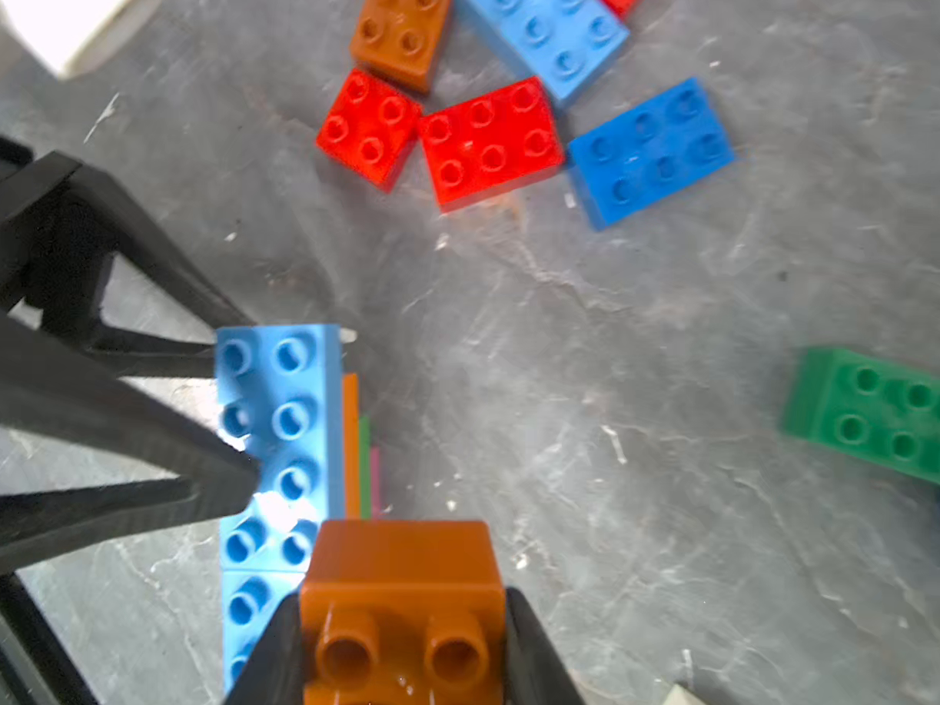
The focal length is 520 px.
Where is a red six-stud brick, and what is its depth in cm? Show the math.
Pixel: (492, 142)
Opposite edges: (428, 167), (554, 122)
Apparent size = √((554 − 428)² + (167 − 122)²) = 134 px
True size ≈ 4.8 cm
Distance from the camera = focal length × true size / apparent size = 520 × 4.8 / 134 = 18.6 cm
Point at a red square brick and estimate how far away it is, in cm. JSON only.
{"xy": [369, 127], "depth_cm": 19.9}
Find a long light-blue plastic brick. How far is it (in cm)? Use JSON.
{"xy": [284, 423], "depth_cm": 14.0}
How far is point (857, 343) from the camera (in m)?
0.192
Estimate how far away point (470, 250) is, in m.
0.212
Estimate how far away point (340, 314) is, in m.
0.219
